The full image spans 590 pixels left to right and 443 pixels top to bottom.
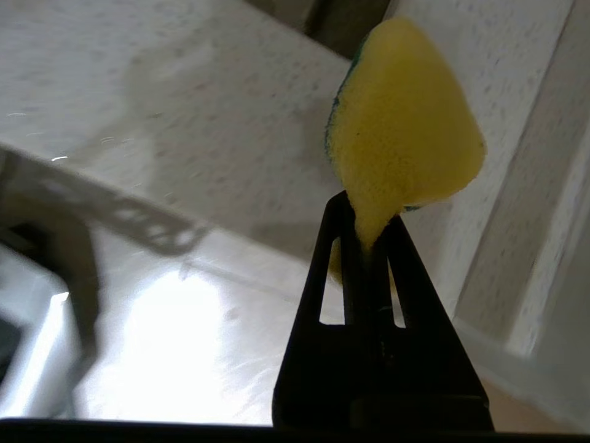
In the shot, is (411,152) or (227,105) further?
(227,105)

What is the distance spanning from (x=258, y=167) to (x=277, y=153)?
0.01m

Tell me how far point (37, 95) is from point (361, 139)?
14.6 centimetres

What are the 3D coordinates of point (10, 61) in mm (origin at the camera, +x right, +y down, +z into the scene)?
(-116, -65, 169)

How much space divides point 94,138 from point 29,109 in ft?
0.09

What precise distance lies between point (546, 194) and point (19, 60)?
0.880 feet

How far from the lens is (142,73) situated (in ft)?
0.60

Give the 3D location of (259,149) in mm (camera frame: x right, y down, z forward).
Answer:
(-17, -35, 197)

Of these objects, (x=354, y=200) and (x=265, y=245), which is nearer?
(x=354, y=200)

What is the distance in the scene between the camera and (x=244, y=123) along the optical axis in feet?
0.64

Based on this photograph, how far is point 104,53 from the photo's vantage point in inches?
7.00

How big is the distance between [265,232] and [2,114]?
0.391ft

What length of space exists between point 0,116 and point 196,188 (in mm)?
81

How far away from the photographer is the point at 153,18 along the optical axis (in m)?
0.18

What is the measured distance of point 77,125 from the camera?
0.18 metres

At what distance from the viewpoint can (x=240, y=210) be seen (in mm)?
195

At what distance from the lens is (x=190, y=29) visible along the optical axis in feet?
0.61

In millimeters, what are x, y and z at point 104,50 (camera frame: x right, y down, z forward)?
(-82, -74, 178)

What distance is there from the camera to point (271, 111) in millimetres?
198

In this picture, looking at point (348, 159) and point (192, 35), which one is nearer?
point (348, 159)

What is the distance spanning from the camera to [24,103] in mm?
171
